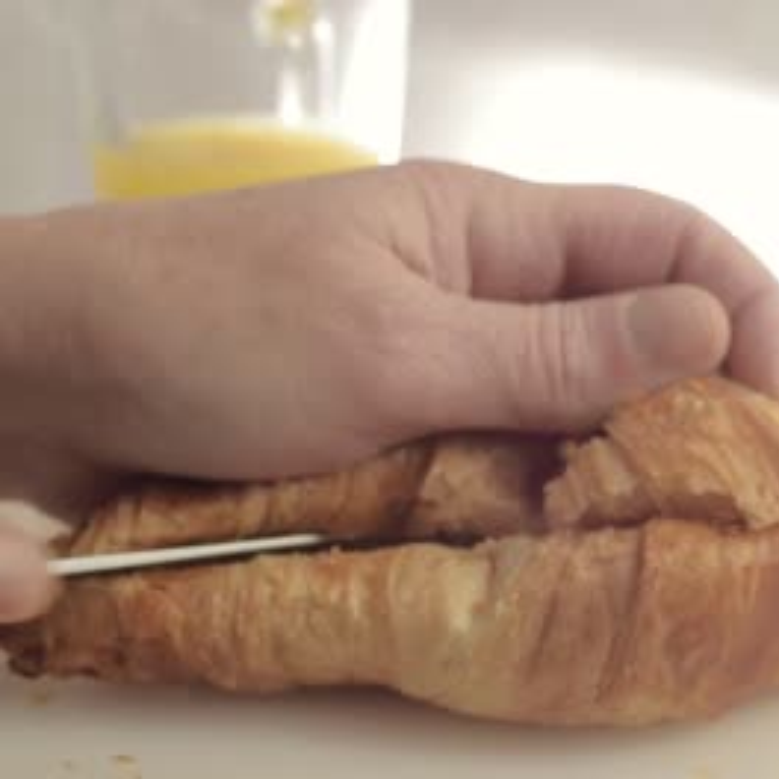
What distance is the silver knife from the camera at? Use mm. Roughly is fine. Don't use digits.
Four hundred eighty-eight millimetres.
